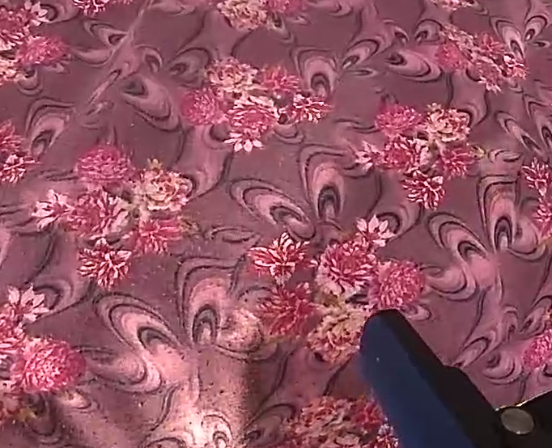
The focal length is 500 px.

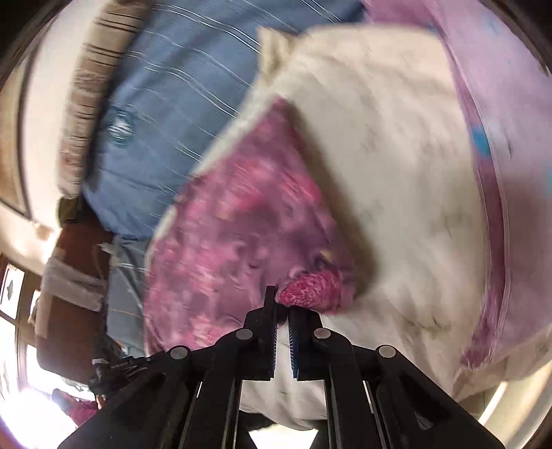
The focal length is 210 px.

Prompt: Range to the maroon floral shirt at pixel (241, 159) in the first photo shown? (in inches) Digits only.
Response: 8.4

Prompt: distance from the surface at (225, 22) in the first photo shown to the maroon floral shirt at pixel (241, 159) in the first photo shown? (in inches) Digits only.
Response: 3.4

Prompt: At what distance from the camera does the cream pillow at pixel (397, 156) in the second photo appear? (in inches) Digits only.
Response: 4.6

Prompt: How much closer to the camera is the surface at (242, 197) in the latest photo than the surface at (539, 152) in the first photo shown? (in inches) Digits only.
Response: 2.2

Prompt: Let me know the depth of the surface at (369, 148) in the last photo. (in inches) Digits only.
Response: 5.3

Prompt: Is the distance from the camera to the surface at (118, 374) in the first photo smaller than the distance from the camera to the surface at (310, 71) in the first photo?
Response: Yep

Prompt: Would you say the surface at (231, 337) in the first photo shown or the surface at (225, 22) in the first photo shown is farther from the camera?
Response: surface at (225, 22) in the first photo shown

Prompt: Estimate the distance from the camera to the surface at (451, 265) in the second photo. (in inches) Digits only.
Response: 3.2

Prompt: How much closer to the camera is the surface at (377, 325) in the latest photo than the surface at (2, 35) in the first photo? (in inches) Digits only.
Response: 4.2

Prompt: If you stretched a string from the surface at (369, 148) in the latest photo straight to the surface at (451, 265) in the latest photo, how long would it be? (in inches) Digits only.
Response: 3.8

